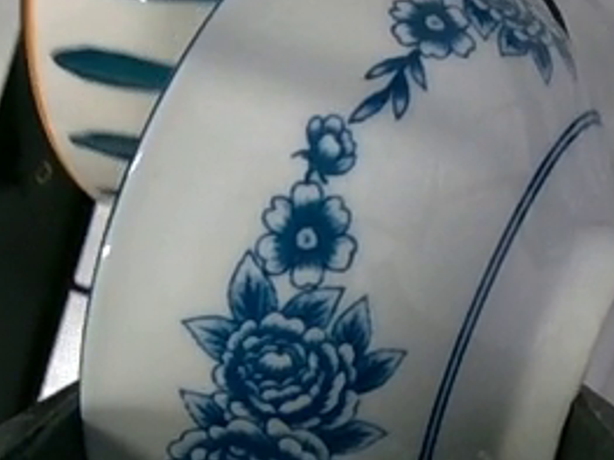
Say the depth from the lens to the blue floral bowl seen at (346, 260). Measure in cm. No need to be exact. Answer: approximately 11 cm
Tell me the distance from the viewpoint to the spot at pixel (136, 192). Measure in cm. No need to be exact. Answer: approximately 11 cm
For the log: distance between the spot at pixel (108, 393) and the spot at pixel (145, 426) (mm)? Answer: approximately 6 mm
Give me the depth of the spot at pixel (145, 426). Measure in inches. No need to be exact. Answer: approximately 5 in
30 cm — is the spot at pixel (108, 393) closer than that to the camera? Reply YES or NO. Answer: YES
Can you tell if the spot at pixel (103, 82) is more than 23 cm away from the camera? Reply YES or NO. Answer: NO
